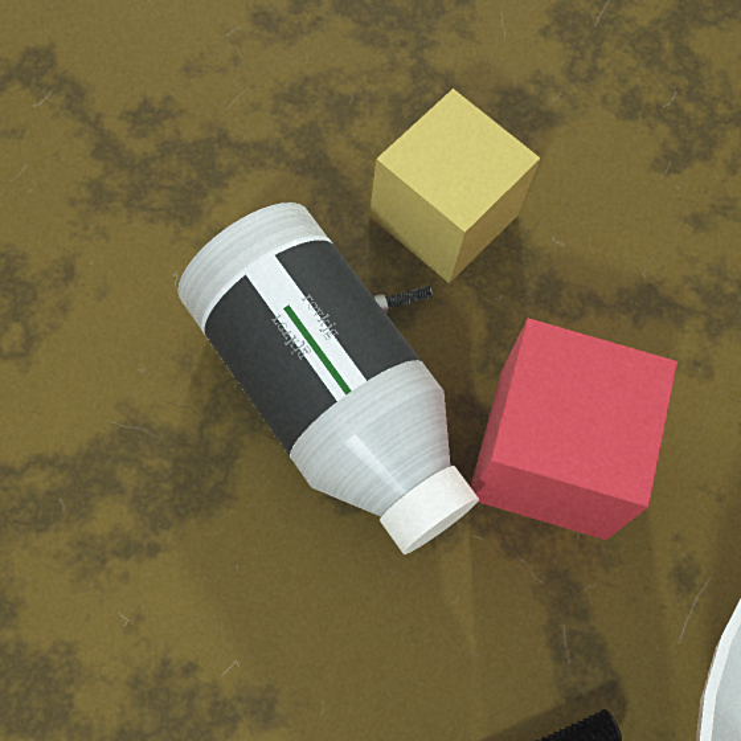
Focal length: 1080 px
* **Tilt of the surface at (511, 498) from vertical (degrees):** 0
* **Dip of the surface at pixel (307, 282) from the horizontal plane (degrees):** 12
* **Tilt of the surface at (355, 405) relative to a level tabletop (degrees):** 12
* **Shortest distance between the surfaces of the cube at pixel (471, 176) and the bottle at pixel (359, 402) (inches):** 1
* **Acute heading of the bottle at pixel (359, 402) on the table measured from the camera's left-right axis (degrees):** 55
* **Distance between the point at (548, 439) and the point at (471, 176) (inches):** 4
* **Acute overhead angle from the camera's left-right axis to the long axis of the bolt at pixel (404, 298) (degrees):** 18
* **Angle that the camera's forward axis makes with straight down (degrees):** 21
